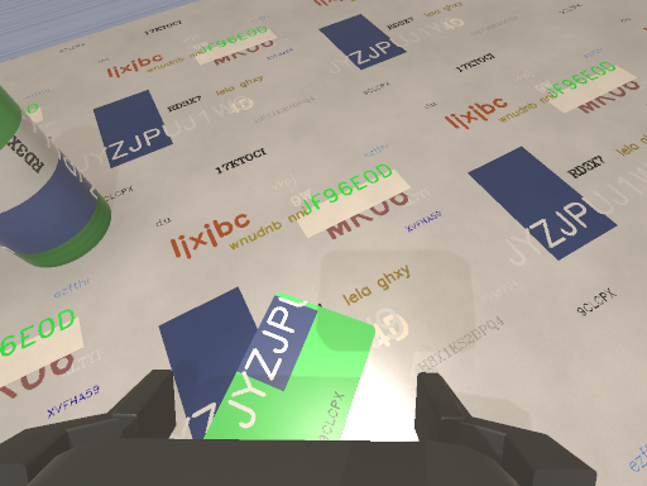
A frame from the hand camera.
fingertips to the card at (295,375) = 17 mm.
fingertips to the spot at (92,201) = 157 mm.
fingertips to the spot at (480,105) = 226 mm.
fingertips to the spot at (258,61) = 262 mm.
